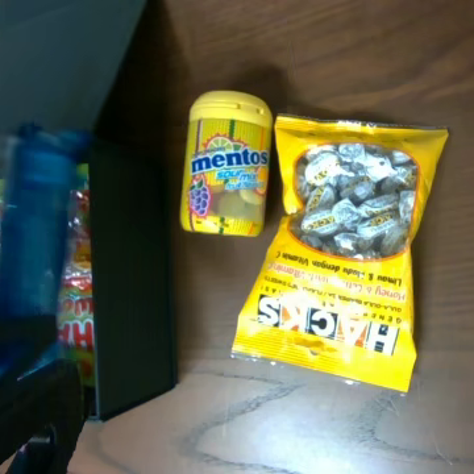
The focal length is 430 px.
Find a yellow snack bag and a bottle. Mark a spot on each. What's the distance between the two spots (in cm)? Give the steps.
Yellow snack bag: at (327, 315), depth: about 26.1 cm
Bottle: at (229, 129), depth: about 26.9 cm
Gap in the image plane: about 13.0 cm
Depth gap = 26.9 - 26.1 = 0.8 cm
Straight-line distance = sqrt(gap in the image plane^2 + depth gap^2) = sqrt(13.0^2 + 0.8^2) = 13.0 cm
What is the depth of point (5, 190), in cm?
23.1
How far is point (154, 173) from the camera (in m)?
0.336
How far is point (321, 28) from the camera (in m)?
0.309
